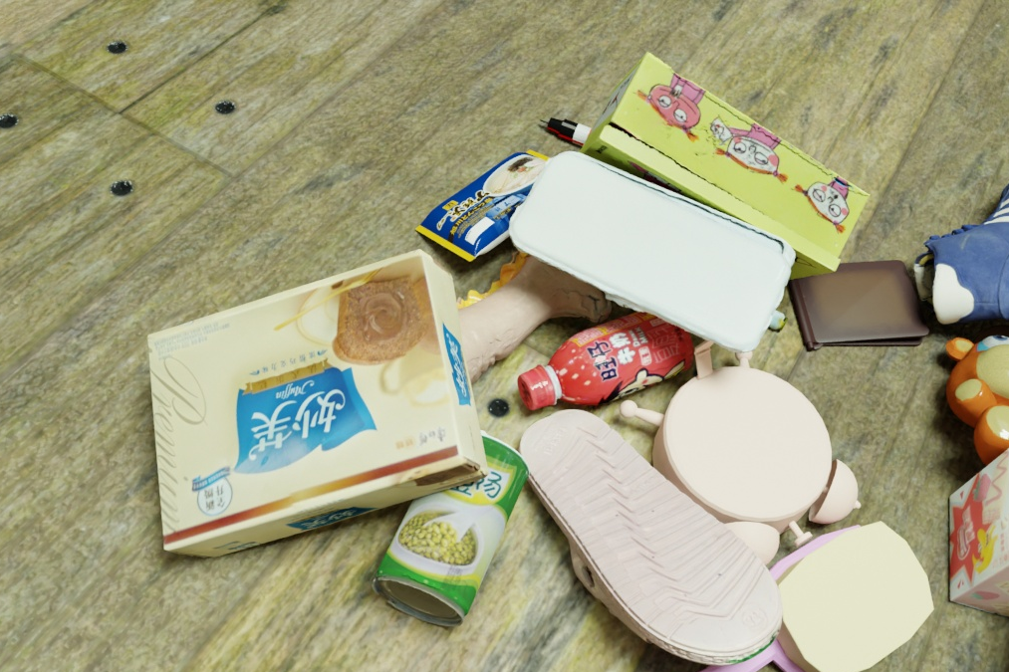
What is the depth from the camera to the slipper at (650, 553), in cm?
64.7
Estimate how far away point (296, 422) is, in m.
0.584
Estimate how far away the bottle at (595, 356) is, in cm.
72.2
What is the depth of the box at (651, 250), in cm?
72.2
